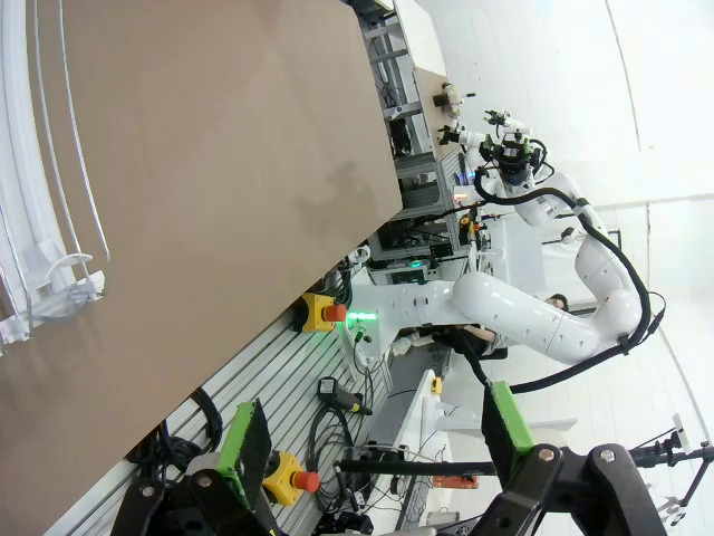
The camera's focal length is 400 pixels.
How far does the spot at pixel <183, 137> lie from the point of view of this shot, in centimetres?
Approx. 42.7 centimeters
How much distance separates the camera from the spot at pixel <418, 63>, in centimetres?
Approx. 233.0 centimeters
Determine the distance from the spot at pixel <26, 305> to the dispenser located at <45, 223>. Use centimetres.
Approx. 7.0 centimeters
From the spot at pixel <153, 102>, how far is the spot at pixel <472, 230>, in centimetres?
Approx. 263.7 centimeters
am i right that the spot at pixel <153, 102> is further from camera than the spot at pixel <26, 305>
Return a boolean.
True
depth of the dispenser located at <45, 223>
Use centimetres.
Approx. 26.5 centimeters
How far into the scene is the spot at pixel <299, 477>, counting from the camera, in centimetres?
Approx. 66.1 centimeters
